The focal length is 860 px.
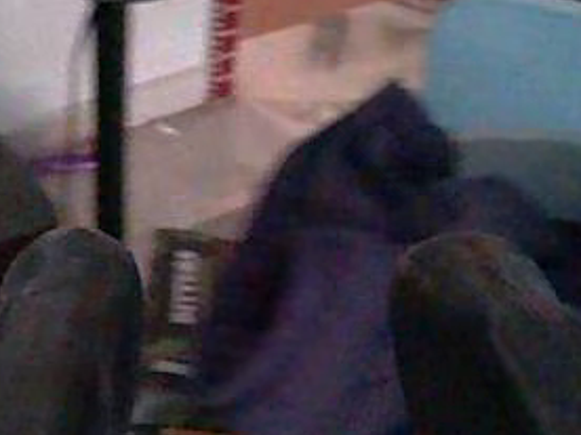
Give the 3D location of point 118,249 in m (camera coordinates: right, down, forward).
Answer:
(-0.020, 0.004, 0.097)

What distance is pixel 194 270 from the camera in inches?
43.84

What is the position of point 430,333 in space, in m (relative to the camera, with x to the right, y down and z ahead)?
(0.015, 0.012, 0.093)

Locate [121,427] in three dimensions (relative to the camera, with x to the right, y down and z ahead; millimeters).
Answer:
(-18, 22, 86)

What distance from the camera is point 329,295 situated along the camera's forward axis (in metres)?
0.303

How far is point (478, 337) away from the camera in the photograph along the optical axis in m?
0.081

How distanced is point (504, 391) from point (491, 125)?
60.0 cm

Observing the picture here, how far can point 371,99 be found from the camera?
20.14 inches

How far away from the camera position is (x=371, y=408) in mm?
318

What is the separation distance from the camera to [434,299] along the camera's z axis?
9.3 centimetres

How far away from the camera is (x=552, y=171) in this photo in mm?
585

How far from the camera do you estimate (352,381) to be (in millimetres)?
310

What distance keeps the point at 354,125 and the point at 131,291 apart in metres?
0.402

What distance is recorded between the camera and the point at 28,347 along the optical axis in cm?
7.1
